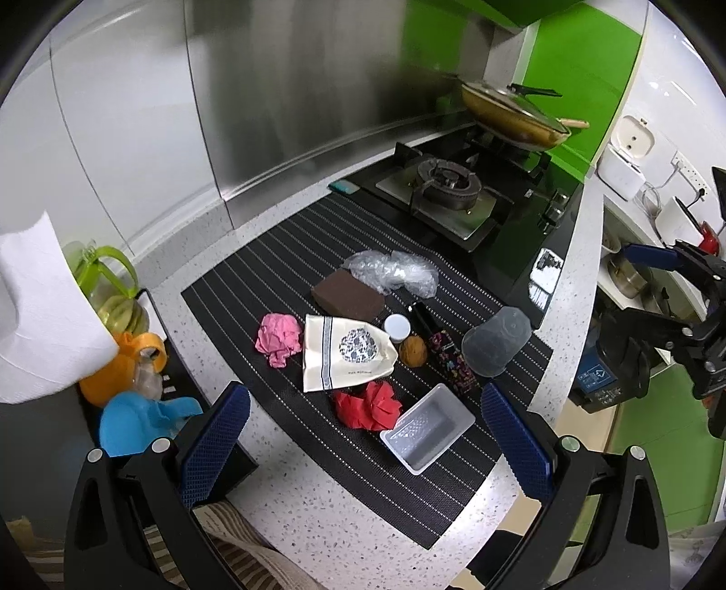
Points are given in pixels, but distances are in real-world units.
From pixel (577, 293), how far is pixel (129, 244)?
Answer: 701 millimeters
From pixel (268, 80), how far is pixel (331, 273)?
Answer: 294 millimeters
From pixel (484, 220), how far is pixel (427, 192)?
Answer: 109 millimeters
